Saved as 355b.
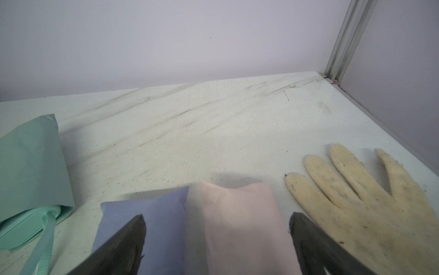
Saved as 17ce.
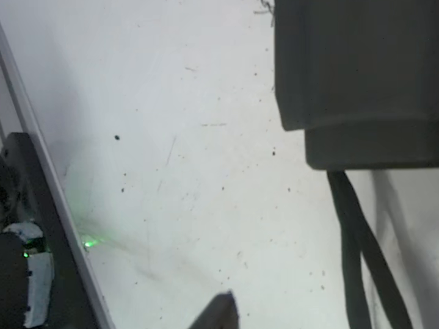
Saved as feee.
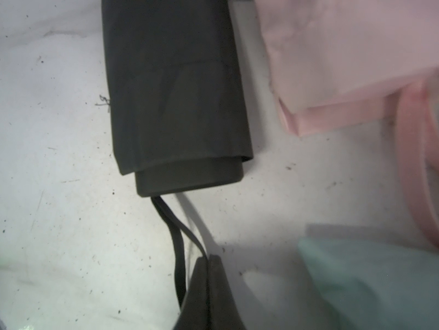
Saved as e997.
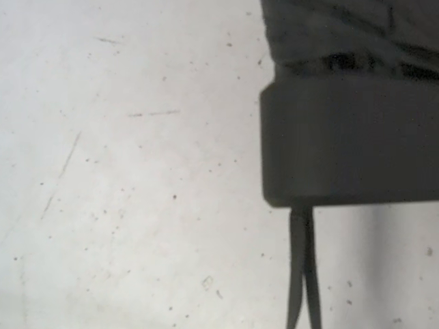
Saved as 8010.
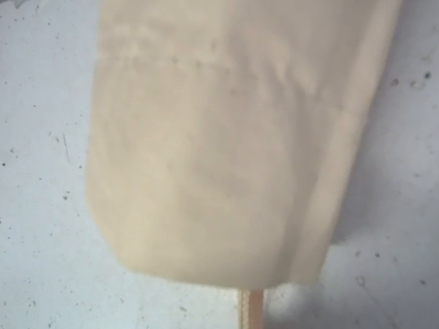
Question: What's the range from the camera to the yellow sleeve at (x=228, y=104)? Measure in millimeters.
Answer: ~52 mm

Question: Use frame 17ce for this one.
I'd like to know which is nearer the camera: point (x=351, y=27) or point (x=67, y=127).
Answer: point (x=351, y=27)

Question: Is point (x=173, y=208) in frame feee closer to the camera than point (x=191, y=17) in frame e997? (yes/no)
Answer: yes

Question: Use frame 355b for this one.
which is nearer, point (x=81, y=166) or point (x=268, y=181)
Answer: point (x=268, y=181)

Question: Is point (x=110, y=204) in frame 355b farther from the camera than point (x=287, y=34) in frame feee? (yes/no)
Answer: yes

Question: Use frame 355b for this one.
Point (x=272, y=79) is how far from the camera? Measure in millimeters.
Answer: ~368 mm

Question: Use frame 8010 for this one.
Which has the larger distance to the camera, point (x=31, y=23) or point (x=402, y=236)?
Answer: point (x=31, y=23)

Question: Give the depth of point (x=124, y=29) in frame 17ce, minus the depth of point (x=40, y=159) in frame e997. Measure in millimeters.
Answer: 88 mm

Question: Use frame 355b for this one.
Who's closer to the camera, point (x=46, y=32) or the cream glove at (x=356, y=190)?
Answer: the cream glove at (x=356, y=190)

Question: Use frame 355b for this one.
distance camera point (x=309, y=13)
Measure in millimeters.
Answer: ~326 mm

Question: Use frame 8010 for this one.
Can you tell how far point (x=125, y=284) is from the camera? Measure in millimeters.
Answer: ~122 mm

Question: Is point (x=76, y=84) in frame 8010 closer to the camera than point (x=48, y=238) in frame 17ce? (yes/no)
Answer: yes

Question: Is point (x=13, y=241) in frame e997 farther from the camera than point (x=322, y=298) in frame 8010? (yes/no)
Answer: yes

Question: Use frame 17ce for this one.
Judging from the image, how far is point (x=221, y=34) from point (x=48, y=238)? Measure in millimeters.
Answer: ~160 mm

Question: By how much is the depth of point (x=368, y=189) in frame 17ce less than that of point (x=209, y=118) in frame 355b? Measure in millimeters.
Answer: 148 mm

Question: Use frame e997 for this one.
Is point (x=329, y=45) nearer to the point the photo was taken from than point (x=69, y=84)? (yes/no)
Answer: yes

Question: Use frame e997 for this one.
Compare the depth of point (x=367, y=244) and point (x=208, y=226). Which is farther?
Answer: point (x=208, y=226)

